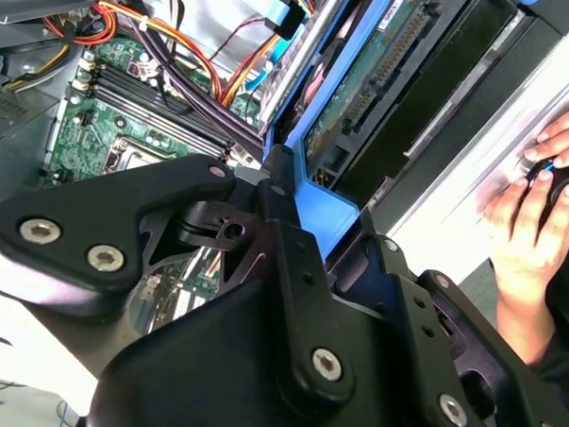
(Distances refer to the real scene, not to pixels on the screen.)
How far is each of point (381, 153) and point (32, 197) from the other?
0.347ft

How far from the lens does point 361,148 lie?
0.13m

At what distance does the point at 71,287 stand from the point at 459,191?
0.44 meters

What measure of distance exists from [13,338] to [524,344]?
2.186 feet

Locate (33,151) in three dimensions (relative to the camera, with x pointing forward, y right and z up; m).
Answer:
(0.347, -0.237, 0.059)

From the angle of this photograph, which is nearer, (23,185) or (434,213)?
(23,185)

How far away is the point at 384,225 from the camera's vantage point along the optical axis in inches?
9.37

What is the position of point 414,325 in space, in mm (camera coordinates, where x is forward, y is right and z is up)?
(86, 30, -26)

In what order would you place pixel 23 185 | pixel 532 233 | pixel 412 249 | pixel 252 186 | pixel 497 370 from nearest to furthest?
pixel 497 370 < pixel 252 186 < pixel 23 185 < pixel 532 233 < pixel 412 249

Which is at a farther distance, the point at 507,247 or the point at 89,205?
the point at 507,247

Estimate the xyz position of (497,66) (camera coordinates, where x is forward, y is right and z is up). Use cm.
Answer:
(18.7, 10.8, 7.4)

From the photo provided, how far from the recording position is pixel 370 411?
0.227 ft

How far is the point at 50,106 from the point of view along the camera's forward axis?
0.34 meters

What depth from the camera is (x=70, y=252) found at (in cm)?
6.5

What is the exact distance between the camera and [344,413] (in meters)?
0.07

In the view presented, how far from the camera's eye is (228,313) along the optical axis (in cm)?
7.3

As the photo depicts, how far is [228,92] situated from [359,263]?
0.675ft

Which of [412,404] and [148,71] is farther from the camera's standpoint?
[148,71]

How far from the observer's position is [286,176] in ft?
0.45

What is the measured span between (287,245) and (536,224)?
1.306 feet

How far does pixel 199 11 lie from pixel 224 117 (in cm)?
11.0

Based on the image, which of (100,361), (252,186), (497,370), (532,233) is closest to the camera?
(100,361)

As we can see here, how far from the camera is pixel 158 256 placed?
3.93 inches
